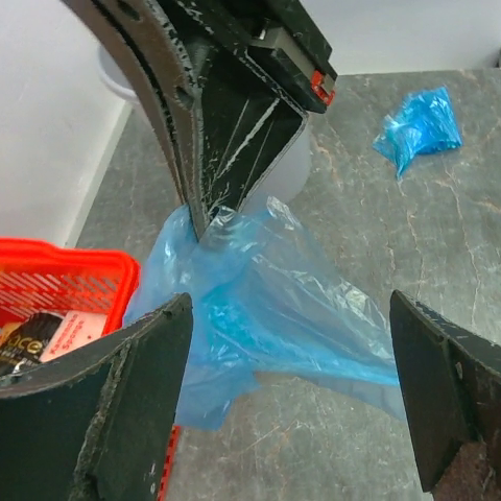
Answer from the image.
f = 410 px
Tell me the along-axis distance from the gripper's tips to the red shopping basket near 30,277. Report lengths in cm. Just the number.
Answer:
17.4
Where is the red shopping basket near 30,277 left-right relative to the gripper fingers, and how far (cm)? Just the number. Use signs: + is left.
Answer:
+27.4
